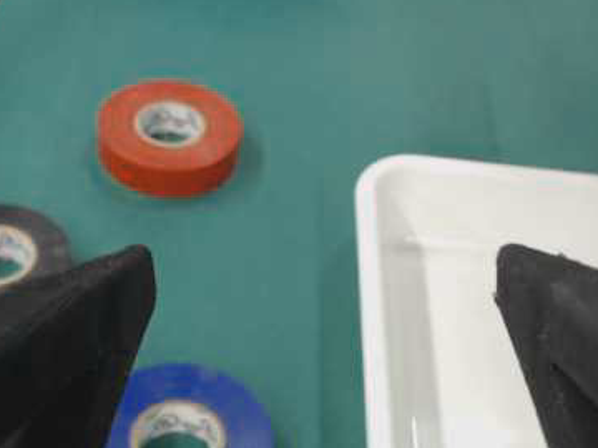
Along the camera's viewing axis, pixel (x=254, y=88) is 60.3 cm out.
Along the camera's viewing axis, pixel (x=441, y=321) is 49.5 cm out.
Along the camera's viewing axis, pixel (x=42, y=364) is 11.4 cm out.
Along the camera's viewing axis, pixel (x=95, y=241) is 50.1 cm out.
